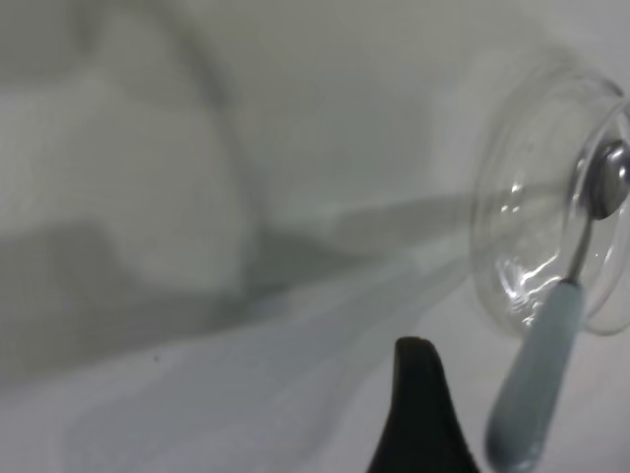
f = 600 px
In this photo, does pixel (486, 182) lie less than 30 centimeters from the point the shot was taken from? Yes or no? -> yes
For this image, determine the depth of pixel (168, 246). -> 12.3 centimeters
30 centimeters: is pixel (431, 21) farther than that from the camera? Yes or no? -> no
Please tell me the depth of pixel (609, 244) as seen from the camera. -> 24.3 centimeters
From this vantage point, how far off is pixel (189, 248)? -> 12.6 centimeters
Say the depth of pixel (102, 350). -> 11.9 centimeters
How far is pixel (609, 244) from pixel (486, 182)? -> 8.9 centimeters
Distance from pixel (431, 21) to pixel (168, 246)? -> 9.0 centimeters
